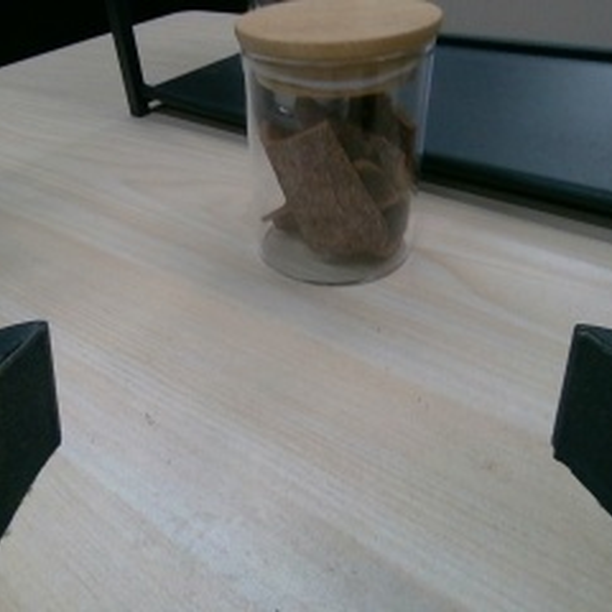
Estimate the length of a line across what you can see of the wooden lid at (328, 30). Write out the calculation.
Real span ≈ 6.2 cm
Endpoints: (235, 30), (437, 30)
Apparent span = 437 − 235 = 202 px
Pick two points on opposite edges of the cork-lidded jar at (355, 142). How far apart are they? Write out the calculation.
Real span ≈ 6.0 cm
Endpoints: (251, 142), (422, 142)
Apparent span = 422 − 251 = 171 px
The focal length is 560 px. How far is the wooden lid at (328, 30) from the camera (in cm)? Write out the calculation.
Distance = focal length × real span / apparent span = 560 × 6.2 / 202 = 17.2 cm
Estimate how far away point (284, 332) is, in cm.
19.4
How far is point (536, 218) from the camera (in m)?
0.24
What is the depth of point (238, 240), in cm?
24.2
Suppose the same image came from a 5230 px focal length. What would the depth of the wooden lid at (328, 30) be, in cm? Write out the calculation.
Distance = focal length × real span / apparent span = 5230 × 6.2 / 202 = 160.5 cm
